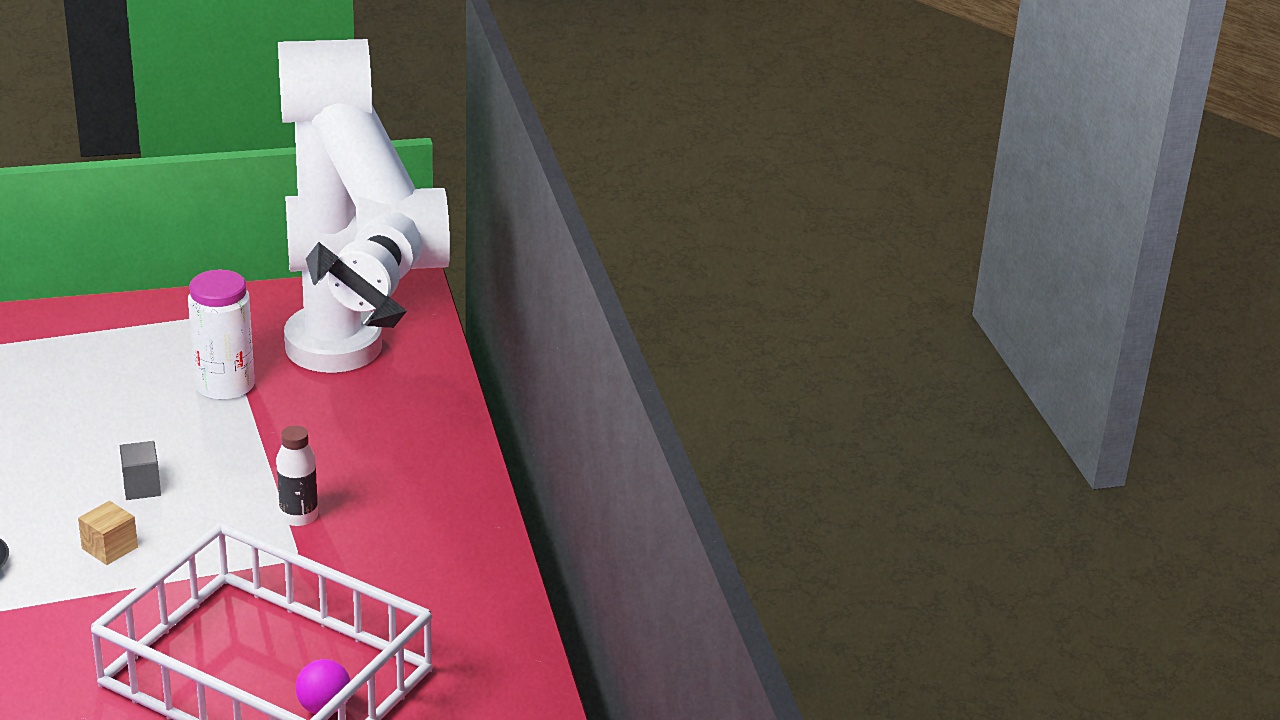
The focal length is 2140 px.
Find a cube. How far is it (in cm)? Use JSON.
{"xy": [108, 532], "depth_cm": 236.1}
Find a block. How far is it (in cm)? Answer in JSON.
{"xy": [140, 470], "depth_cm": 246.1}
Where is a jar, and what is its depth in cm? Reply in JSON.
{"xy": [221, 335], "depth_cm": 260.0}
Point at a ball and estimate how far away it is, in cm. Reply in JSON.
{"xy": [320, 684], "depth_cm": 216.0}
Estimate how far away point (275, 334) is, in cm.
279.2
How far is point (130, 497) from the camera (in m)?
2.478
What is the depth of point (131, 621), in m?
2.224
